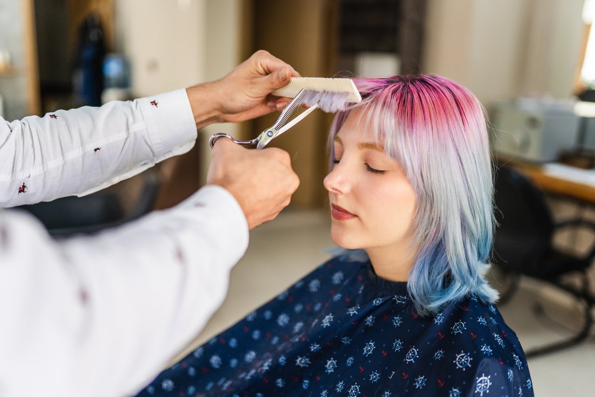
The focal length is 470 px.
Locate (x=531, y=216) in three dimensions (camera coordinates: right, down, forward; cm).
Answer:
(120, 9, 243)

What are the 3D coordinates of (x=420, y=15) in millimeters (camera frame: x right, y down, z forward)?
(970, -1446, 3740)

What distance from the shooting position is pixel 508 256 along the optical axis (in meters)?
2.60

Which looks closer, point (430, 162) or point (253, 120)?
point (430, 162)

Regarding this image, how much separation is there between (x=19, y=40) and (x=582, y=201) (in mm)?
3659

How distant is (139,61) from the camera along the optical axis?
3689mm

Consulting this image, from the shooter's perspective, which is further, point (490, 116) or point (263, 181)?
point (490, 116)

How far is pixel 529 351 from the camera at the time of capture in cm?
249

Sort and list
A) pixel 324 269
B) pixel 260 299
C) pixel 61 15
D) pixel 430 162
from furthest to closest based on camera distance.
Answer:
pixel 61 15, pixel 260 299, pixel 324 269, pixel 430 162

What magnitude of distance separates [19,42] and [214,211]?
329cm

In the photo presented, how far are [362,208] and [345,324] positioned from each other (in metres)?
0.32

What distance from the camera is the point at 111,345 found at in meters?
0.51

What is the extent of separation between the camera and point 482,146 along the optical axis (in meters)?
1.06

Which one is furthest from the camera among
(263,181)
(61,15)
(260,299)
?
(61,15)

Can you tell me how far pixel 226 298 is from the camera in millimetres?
3000

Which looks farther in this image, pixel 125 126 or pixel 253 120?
pixel 253 120

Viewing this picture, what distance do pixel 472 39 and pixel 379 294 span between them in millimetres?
2709

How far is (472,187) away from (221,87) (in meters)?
0.61

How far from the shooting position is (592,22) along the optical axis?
327cm

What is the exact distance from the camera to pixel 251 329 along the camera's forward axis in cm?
134

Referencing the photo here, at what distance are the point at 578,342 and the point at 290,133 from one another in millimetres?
3446

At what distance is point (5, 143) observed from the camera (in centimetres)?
92

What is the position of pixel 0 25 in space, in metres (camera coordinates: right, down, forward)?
(-1.94, -1.13, 3.09)
